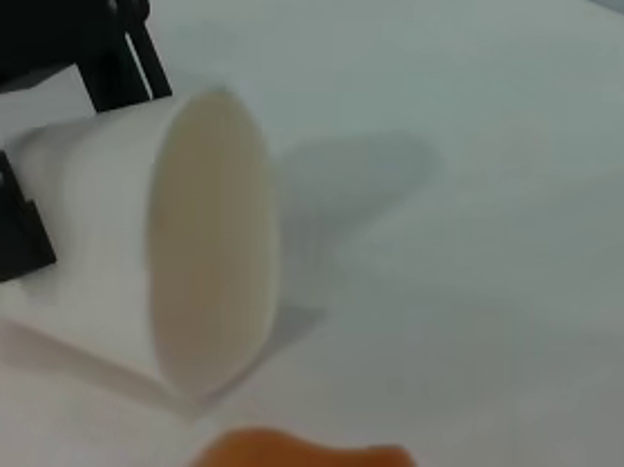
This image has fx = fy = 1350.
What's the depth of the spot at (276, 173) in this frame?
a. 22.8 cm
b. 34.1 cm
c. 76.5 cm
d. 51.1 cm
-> d
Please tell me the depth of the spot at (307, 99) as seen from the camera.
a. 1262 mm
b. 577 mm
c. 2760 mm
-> b
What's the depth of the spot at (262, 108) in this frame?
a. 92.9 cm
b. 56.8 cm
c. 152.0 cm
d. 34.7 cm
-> b
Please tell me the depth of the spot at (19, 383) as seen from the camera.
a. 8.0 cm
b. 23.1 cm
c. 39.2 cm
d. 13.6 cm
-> c
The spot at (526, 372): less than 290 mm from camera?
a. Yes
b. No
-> b
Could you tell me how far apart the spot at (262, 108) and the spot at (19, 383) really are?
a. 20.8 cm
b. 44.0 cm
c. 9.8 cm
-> a
